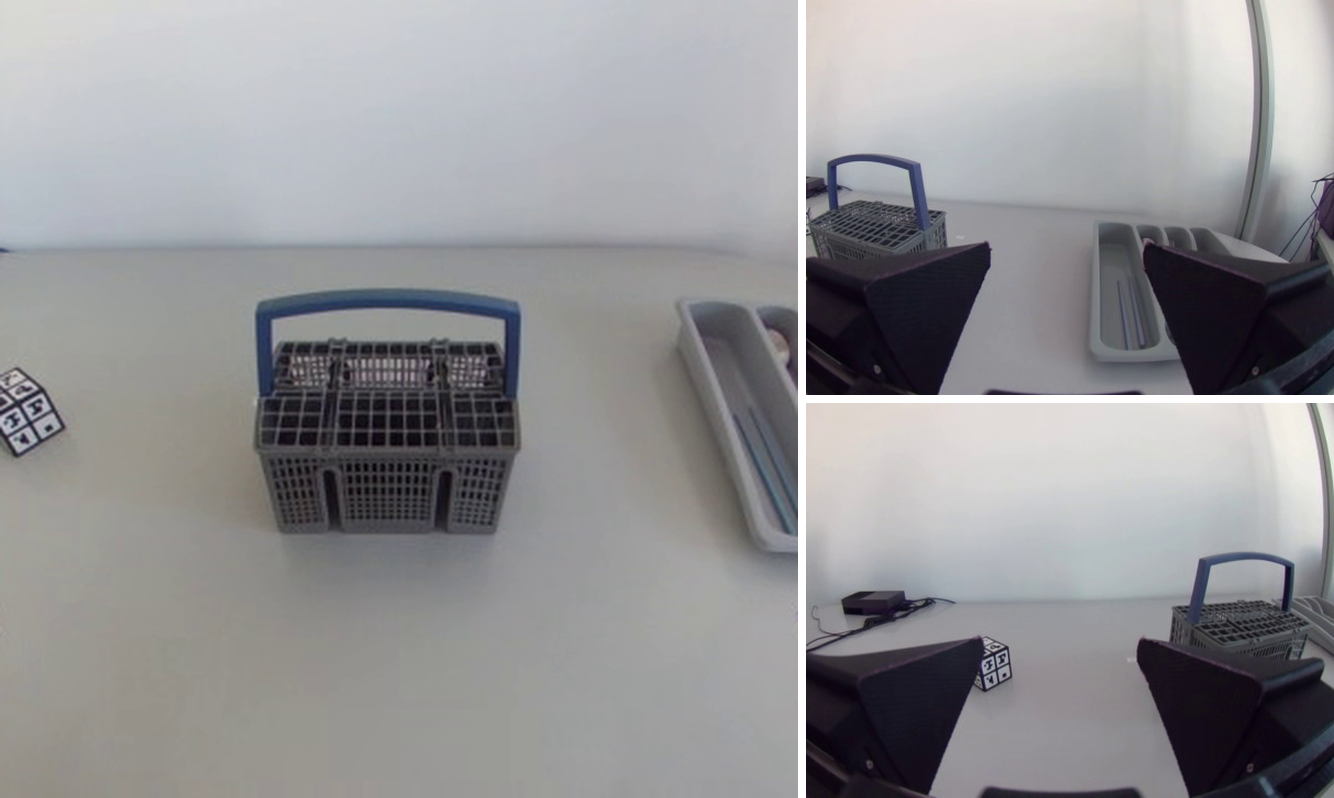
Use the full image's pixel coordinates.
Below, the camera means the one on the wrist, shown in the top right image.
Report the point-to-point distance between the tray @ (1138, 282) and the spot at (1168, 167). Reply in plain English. The tray @ (1138, 282) and the spot at (1168, 167) are 50.9cm apart.
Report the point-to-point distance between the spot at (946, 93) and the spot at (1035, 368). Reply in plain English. The spot at (946, 93) and the spot at (1035, 368) are 81.7cm apart.
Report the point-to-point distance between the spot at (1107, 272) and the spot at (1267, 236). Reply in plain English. The spot at (1107, 272) and the spot at (1267, 236) are 92.5cm apart.
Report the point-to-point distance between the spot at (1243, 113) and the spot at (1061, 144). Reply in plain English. The spot at (1243, 113) and the spot at (1061, 144) are 69.7cm apart.
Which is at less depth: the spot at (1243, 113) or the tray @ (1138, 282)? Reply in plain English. Looking at the spot at (1243, 113) and the tray @ (1138, 282), the camera sits closer to the tray @ (1138, 282).
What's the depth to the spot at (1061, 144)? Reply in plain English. The range from the camera to the spot at (1061, 144) is 77.0cm.
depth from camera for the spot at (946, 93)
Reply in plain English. The range from the camera to the spot at (946, 93) is 71.6cm.
